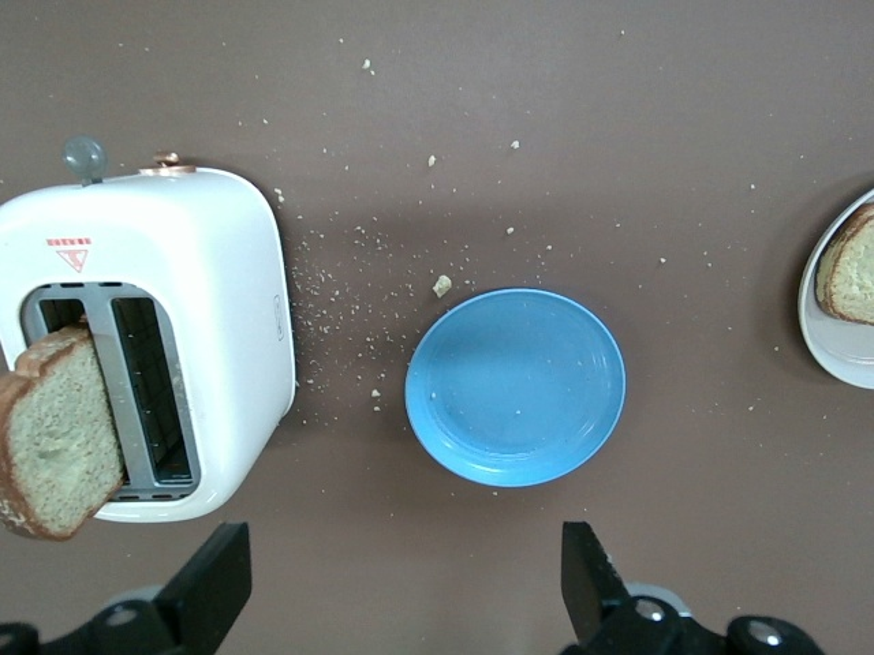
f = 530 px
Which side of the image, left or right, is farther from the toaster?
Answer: right
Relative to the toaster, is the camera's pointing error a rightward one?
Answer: yes
